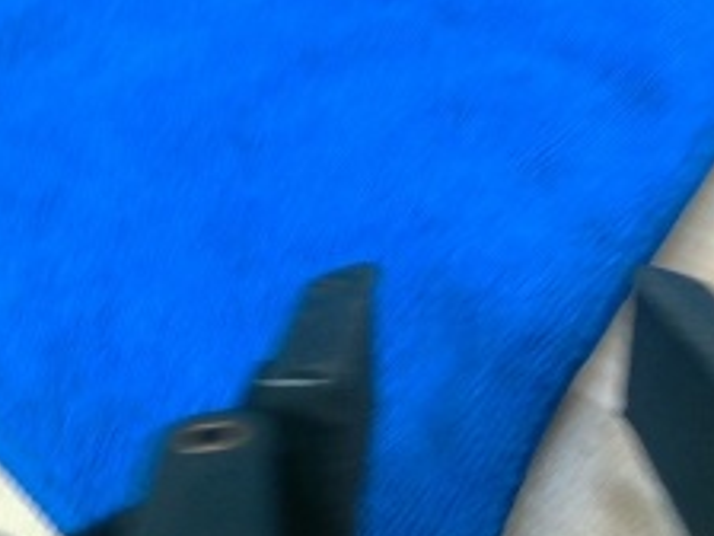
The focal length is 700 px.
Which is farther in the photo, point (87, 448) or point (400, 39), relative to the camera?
point (400, 39)

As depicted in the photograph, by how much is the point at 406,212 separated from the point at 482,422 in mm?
58

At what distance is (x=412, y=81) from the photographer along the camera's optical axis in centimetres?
17.8

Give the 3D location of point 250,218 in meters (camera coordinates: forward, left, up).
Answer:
(0.170, 0.025, 0.012)

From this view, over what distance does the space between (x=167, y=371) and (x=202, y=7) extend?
0.379 feet

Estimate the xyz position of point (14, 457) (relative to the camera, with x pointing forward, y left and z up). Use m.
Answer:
(0.153, 0.071, -0.040)

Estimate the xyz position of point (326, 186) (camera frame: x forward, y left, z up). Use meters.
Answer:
(0.169, 0.007, 0.020)

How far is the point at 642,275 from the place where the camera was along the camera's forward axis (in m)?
0.091

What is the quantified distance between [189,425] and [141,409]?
0.257 feet

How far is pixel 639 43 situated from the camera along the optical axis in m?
0.163

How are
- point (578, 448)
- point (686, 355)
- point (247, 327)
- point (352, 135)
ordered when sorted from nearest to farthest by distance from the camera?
point (686, 355)
point (578, 448)
point (247, 327)
point (352, 135)

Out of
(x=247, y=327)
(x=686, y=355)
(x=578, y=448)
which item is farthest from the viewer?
(x=247, y=327)

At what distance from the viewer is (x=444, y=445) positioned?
0.118 metres

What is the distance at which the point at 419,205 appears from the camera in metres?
0.159

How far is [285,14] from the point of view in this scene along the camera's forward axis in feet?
0.663

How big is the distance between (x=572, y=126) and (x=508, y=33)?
36 mm

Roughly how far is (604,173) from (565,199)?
1.0 cm

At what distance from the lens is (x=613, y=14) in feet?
0.556

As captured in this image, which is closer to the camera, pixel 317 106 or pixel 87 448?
pixel 87 448

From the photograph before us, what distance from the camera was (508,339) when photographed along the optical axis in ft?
0.413

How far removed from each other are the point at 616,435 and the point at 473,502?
0.113ft

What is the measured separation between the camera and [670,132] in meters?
0.146
